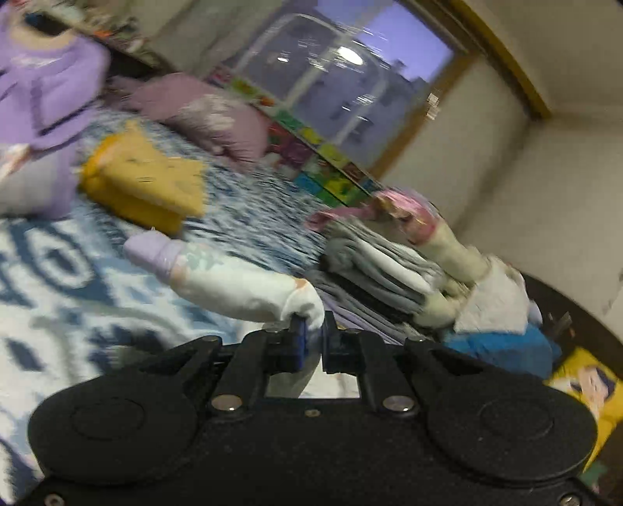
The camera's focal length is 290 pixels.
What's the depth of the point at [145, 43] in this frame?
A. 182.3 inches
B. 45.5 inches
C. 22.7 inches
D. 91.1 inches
B. 45.5 inches
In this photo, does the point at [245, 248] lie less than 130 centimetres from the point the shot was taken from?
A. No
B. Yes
B. Yes
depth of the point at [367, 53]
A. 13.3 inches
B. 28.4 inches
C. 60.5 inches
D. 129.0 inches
C. 60.5 inches
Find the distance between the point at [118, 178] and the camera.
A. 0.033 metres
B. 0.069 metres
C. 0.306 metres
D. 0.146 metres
C. 0.306 metres
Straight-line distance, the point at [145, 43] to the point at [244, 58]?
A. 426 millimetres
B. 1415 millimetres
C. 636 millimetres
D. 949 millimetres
C. 636 millimetres
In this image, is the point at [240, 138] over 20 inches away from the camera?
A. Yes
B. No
A. Yes
